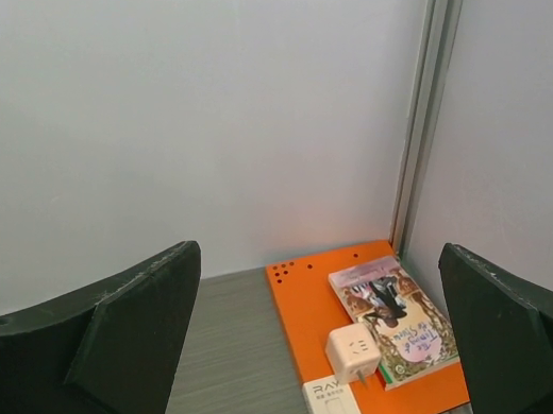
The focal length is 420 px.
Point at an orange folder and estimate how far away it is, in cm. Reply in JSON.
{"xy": [311, 310], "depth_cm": 66.0}
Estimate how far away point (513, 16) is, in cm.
42.2
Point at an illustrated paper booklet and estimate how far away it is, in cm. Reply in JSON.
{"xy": [380, 295], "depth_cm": 65.7}
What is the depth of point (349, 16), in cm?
50.6
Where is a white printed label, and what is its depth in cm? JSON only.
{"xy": [332, 406], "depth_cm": 54.8}
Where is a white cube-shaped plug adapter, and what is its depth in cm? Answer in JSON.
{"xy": [353, 354], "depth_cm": 55.0}
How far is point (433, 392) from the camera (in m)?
0.573
